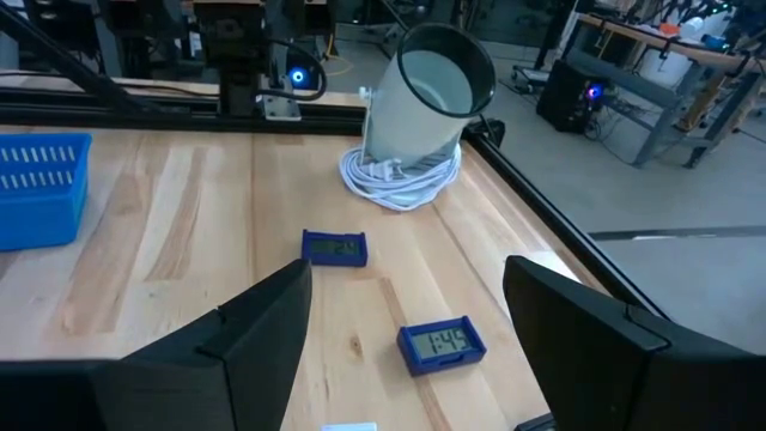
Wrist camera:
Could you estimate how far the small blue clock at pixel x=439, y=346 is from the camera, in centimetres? about 30.2 cm
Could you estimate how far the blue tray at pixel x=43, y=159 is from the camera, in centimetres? about 37.1 cm
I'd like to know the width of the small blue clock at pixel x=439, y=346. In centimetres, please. about 3.5 cm
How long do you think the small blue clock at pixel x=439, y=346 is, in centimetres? about 6.3 cm
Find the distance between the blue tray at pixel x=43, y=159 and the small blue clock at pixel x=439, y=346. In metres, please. about 0.406 m
